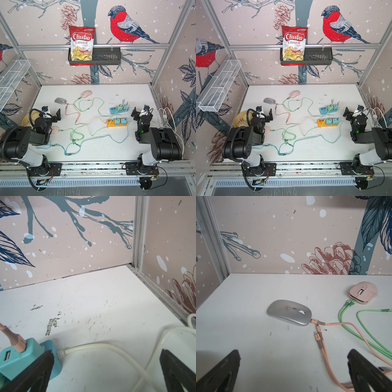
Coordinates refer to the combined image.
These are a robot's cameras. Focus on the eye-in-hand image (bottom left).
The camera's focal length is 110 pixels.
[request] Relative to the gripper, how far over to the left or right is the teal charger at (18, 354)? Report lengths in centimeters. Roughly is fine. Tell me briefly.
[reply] 11 centimetres left, approximately.
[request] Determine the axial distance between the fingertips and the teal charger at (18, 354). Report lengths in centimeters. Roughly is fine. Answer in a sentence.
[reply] That'd be 3 centimetres.
